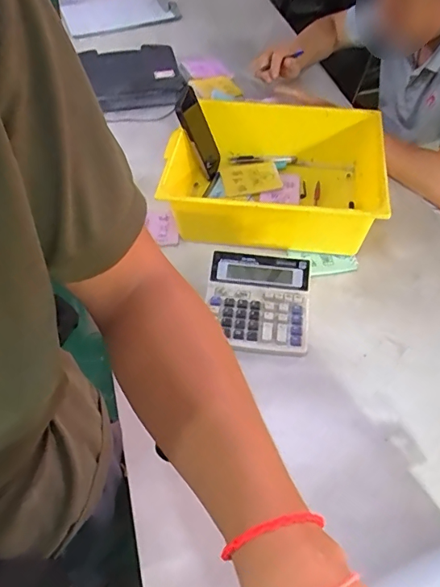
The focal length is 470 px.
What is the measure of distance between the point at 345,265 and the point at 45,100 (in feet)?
2.003

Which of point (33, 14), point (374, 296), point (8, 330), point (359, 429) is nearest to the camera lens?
point (33, 14)

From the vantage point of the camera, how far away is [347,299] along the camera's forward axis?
759mm

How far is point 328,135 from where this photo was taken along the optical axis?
866mm

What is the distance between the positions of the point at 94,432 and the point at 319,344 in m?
0.344

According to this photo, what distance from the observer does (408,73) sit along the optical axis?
41.07 inches

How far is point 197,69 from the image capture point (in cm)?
106.4

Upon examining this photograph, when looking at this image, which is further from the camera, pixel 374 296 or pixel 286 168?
pixel 286 168

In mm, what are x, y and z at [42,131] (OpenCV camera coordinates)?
(-97, -89, 257)

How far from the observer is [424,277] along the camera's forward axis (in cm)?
74.5

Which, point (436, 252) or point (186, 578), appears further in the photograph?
point (436, 252)

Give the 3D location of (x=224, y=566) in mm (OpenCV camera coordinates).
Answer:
(5, 294, 507)

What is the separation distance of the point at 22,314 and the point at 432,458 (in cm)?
53.1

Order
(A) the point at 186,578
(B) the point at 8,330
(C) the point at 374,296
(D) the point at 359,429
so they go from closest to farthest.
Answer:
1. (B) the point at 8,330
2. (A) the point at 186,578
3. (D) the point at 359,429
4. (C) the point at 374,296

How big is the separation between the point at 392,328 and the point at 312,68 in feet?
2.580

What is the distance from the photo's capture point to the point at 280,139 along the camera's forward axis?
0.910 metres

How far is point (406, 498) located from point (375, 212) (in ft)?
1.276

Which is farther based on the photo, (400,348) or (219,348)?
(400,348)

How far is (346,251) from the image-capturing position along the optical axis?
766 millimetres

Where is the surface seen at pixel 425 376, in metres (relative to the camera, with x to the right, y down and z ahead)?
(0.292, 0.118, 0.667)

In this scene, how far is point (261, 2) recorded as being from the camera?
139.8 centimetres

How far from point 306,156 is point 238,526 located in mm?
779

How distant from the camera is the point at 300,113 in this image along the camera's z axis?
0.878m
